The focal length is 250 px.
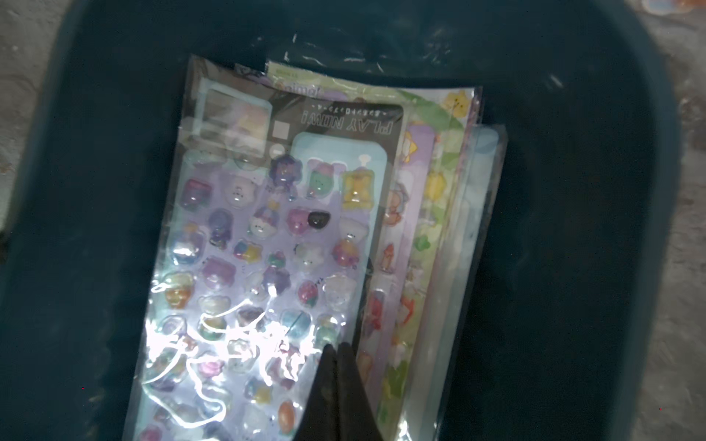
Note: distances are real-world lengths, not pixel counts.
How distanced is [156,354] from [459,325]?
0.126 m

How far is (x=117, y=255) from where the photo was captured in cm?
9.2

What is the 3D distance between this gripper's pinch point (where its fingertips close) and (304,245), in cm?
4.4

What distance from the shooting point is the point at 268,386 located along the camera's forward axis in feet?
0.336

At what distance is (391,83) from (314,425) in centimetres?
11.9

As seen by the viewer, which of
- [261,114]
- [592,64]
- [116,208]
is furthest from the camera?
[261,114]

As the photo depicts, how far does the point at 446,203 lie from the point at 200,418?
5.14 inches

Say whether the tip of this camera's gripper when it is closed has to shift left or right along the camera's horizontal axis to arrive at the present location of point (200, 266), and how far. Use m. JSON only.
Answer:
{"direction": "left", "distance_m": 0.059}

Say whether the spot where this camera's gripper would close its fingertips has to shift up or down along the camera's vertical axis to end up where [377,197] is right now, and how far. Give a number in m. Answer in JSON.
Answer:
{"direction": "up", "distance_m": 0.058}

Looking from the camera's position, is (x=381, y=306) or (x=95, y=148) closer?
(x=95, y=148)

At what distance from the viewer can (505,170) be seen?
10.0 cm

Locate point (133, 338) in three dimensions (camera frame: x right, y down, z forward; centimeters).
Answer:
(-8.4, 4.6, 10.1)

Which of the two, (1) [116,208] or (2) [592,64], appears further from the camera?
(1) [116,208]

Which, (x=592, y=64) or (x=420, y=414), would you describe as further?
(x=420, y=414)

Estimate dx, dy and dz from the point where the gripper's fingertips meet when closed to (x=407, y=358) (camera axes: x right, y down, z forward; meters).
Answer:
(0.027, 0.003, 0.005)

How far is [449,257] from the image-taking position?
3.92 inches

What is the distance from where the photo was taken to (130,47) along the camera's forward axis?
75 mm

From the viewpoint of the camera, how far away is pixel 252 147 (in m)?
0.106

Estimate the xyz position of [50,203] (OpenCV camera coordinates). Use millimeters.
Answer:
(-79, -3, 67)

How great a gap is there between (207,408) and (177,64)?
0.127 metres

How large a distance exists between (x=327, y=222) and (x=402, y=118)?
5.1cm

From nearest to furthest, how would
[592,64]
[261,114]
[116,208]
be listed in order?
[592,64]
[116,208]
[261,114]

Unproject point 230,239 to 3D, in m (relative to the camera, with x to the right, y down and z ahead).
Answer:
(-0.046, 0.009, 0.105)

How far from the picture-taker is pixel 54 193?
6.7 cm

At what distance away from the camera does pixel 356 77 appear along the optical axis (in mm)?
114

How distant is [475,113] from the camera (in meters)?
0.098
